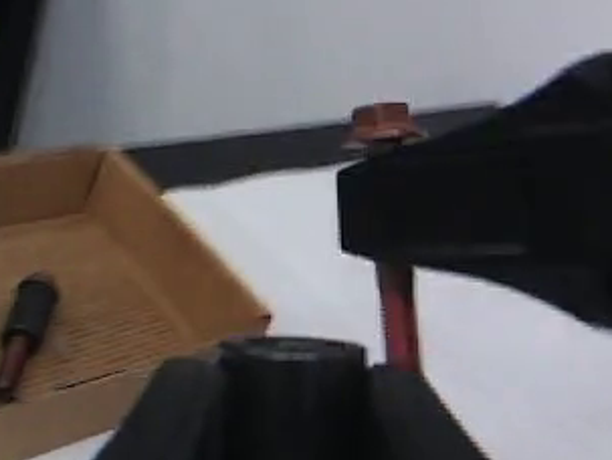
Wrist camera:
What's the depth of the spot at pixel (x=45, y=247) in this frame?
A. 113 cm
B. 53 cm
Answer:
B.
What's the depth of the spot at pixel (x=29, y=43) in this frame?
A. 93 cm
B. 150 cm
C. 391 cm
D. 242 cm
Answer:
B.
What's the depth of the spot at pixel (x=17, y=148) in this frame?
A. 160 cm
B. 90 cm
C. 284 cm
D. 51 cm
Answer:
A.
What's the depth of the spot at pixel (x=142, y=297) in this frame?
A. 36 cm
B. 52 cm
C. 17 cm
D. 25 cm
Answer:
B.
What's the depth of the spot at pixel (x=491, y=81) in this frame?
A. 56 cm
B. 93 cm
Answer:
B.
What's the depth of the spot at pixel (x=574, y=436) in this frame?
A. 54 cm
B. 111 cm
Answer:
A.
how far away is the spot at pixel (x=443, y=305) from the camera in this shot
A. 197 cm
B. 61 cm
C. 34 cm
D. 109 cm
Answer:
B.
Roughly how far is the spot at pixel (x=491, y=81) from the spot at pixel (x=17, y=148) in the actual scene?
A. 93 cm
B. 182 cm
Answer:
A.
